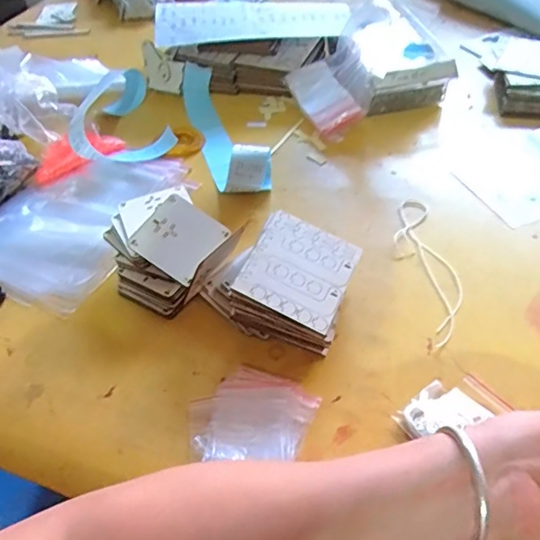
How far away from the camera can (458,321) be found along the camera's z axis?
489 millimetres

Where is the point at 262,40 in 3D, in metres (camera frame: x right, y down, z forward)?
(-0.011, -0.340, 0.776)

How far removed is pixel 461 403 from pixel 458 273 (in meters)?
0.149

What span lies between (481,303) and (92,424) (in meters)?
0.372

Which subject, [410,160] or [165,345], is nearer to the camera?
[165,345]

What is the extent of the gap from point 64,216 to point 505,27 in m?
0.802

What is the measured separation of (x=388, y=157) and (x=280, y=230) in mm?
271

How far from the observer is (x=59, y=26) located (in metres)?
1.018

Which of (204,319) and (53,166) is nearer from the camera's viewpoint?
(204,319)

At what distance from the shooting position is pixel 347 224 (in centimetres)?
59.7

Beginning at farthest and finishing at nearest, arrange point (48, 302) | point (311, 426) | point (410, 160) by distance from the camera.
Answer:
point (410, 160)
point (48, 302)
point (311, 426)

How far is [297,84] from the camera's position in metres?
0.745

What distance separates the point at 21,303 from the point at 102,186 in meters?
0.203

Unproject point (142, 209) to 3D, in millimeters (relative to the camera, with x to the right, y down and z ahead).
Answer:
(-134, -64, 550)

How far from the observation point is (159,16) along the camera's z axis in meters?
0.771

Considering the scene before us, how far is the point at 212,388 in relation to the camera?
18.04 inches

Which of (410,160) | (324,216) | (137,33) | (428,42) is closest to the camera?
(324,216)

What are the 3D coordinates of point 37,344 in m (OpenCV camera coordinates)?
(-0.228, 0.073, 0.513)

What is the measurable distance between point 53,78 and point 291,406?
61.7 centimetres

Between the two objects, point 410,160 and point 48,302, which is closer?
point 48,302

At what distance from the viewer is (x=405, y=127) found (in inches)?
28.96

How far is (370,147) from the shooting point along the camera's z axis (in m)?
0.698

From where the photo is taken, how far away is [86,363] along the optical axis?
1.601 ft
